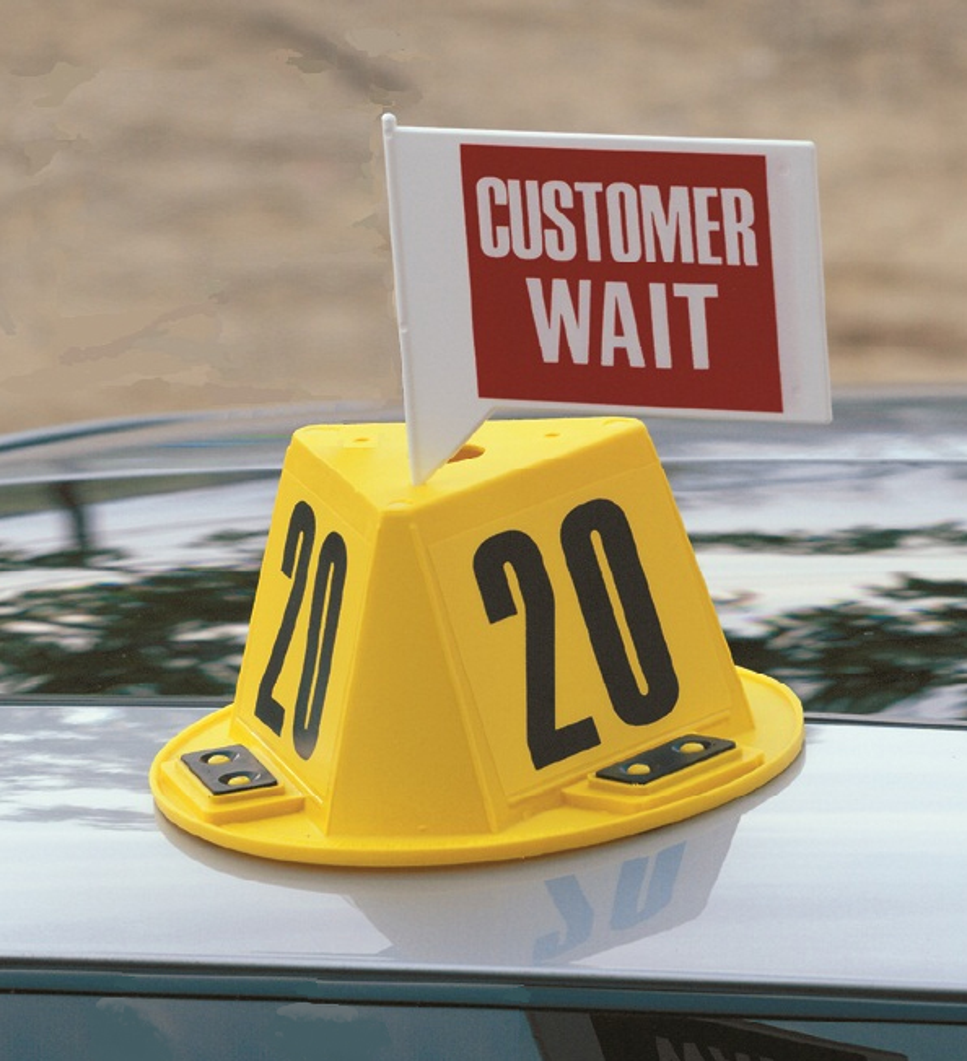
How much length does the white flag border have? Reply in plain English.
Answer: Around 5.7 in long.
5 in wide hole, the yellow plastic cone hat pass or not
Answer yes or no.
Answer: no
